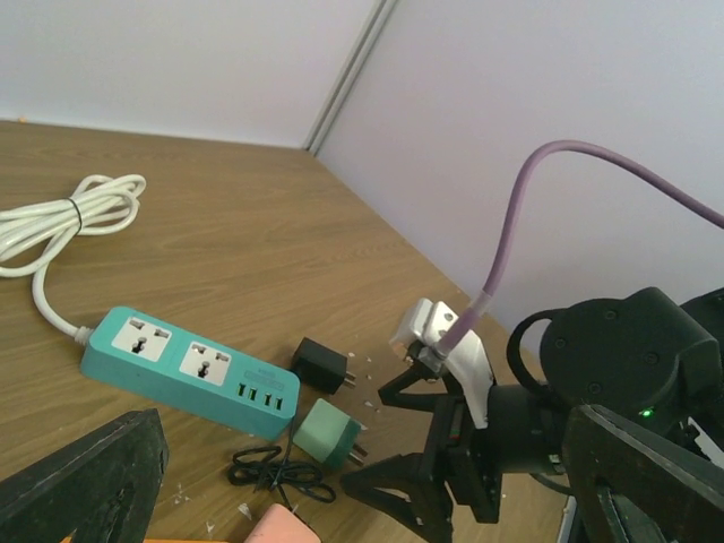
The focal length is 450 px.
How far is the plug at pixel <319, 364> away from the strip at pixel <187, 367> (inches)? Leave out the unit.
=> 4.9
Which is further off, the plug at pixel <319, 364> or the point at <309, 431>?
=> plug at pixel <319, 364>
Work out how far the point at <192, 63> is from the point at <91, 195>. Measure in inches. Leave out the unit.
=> 12.8
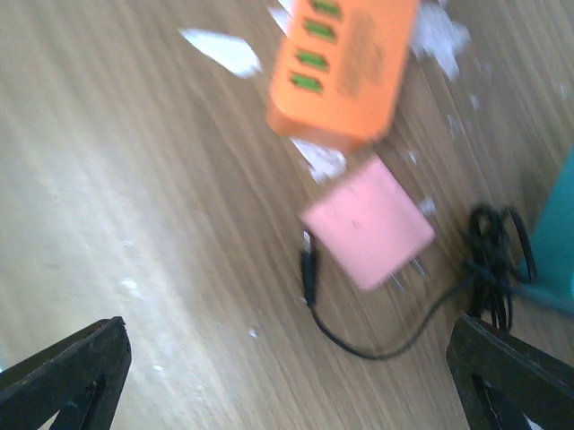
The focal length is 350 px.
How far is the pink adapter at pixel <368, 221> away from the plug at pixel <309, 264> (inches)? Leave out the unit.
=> 1.4
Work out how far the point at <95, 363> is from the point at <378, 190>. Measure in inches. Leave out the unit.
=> 4.5
